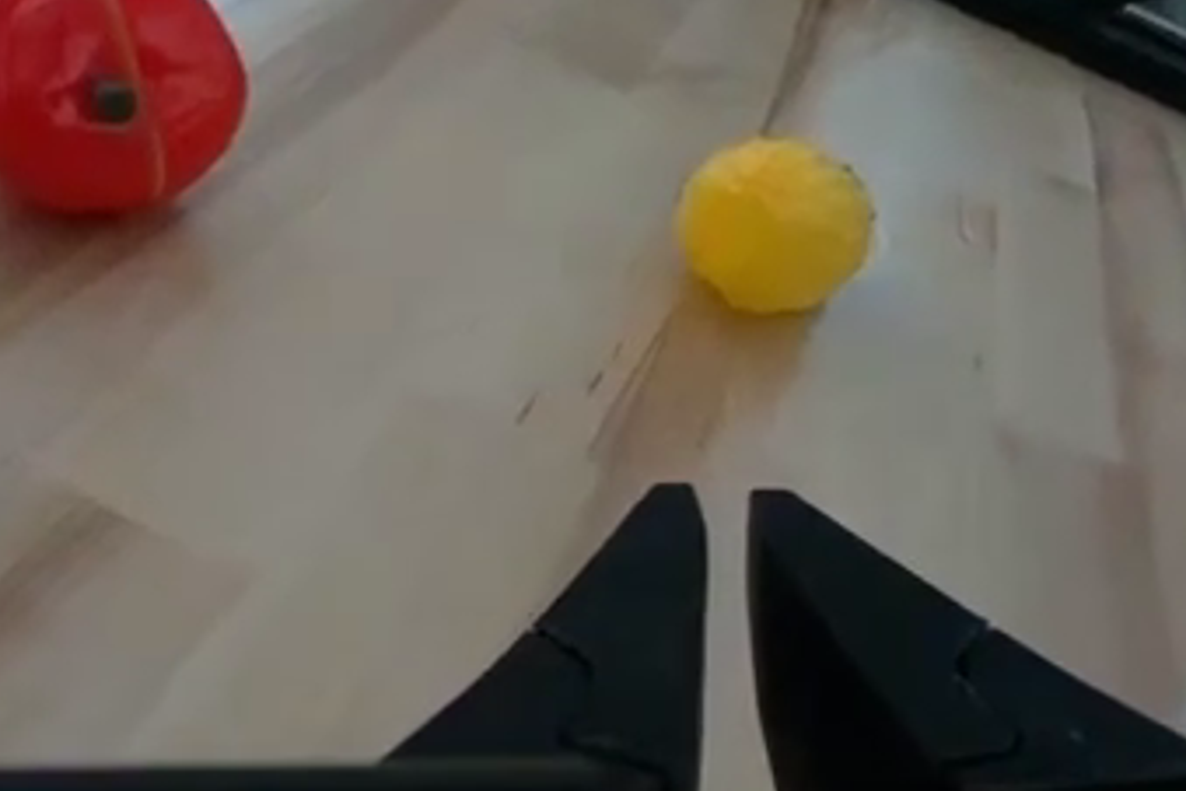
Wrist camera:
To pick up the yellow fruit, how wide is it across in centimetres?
4.6 cm

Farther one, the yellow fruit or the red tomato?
the yellow fruit

